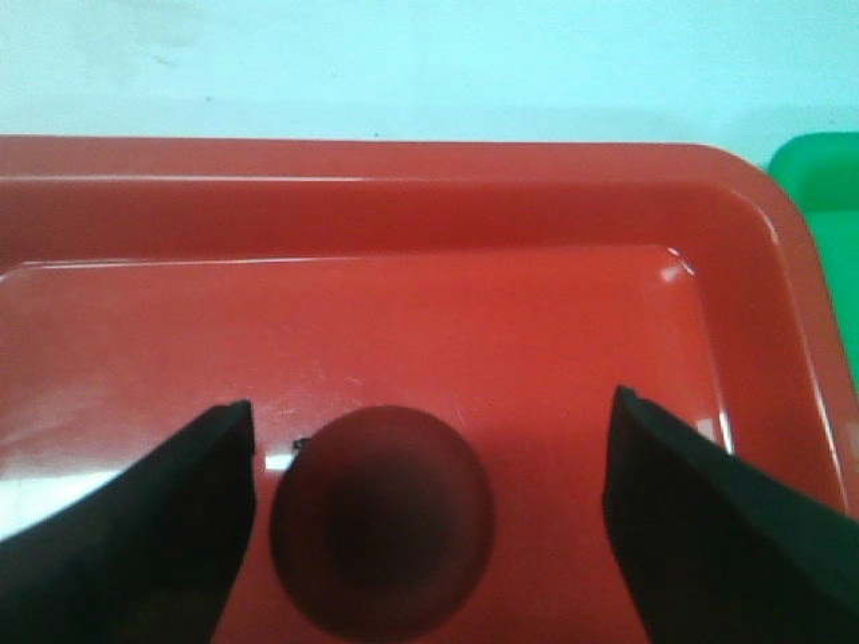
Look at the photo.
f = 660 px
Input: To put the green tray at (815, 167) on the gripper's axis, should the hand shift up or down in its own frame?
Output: Up.
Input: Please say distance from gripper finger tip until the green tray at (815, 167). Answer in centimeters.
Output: About 18.2 cm.
